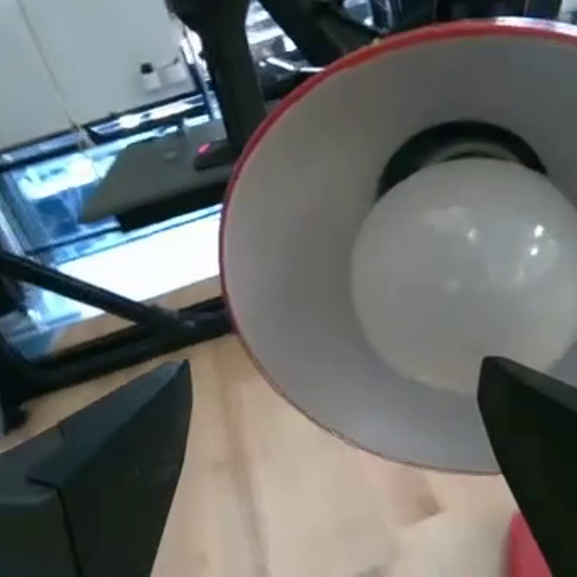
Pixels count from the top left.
<question>How wide does the white lightbulb measure?</question>
<answer>approx. 6.1 cm</answer>
<question>What's the distance to the white lightbulb from the camera position?</question>
<answer>approx. 12.2 cm</answer>
